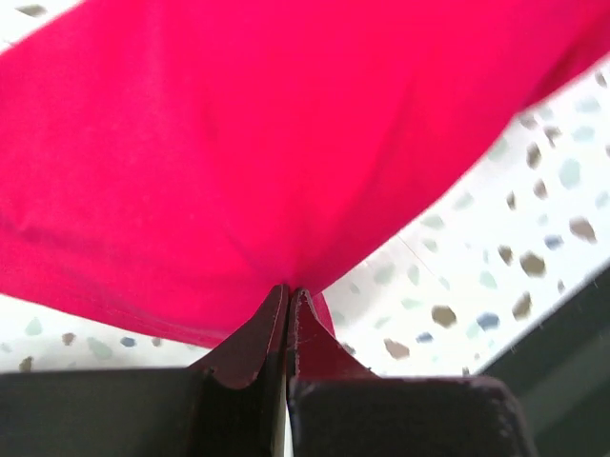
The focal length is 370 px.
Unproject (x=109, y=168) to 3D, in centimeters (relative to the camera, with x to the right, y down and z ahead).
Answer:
(-12.9, -4.0, 23.5)

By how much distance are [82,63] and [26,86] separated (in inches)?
1.51

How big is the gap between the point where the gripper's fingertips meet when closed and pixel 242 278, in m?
0.100

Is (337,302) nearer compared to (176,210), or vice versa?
(176,210)

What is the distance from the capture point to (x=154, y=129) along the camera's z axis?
0.230 m

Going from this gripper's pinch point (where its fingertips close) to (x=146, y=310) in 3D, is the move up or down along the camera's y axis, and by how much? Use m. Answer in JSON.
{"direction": "down", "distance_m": 0.028}

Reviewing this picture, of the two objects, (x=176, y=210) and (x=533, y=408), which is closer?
(x=176, y=210)

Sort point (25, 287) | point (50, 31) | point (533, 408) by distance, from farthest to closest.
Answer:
point (533, 408) > point (25, 287) > point (50, 31)

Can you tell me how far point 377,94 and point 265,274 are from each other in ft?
0.434

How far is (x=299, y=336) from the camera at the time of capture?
9.1cm

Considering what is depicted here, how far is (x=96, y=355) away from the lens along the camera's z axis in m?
0.264

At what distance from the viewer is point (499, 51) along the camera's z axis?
224mm

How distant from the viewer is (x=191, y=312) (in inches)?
9.52

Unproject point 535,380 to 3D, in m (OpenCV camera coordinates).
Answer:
(0.161, 0.107, 0.264)

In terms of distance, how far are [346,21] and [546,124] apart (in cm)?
14.6

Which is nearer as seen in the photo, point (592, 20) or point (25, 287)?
point (592, 20)

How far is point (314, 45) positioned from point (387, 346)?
8.05 inches

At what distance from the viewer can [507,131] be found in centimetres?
24.2

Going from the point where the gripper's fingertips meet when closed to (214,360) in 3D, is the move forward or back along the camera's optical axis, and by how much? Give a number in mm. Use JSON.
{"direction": "back", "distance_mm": 72}

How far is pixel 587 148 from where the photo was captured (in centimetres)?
24.4

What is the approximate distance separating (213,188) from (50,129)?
10.8 centimetres

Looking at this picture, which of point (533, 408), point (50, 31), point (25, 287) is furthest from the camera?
point (533, 408)

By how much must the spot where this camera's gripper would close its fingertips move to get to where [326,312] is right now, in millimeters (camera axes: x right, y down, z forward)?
(19, 32, 110)

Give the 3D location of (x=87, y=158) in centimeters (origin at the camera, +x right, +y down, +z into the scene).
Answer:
(-14.2, -4.6, 23.4)

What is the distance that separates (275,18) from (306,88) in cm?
4.3

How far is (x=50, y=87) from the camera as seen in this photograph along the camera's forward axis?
22.7 cm

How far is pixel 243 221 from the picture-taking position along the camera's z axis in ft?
0.772
